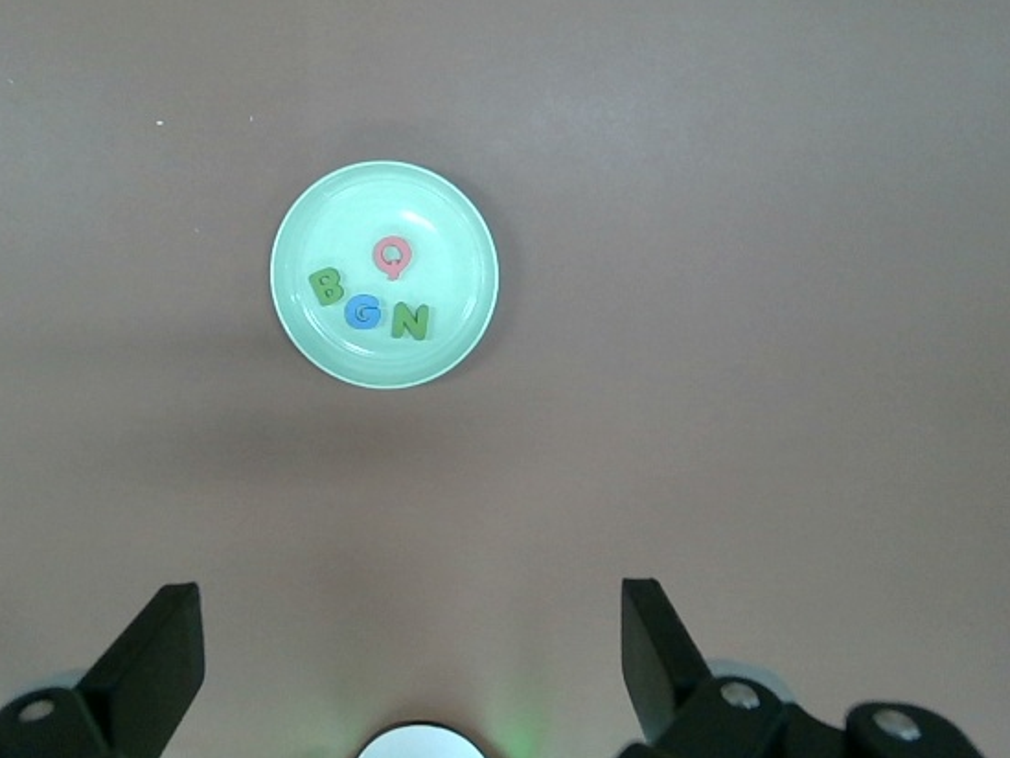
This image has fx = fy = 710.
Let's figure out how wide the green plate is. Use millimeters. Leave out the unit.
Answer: 197
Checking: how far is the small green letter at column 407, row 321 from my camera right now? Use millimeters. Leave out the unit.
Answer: 644
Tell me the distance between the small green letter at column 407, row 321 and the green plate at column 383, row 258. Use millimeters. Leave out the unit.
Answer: 60
